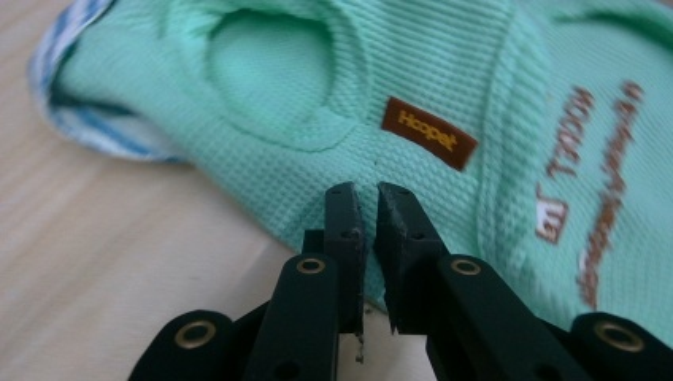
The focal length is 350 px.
(1) Along its longest axis, how long is the brown neck label seen at column 410, row 123 (centimetres)?
Solution: approx. 2.9 centimeters
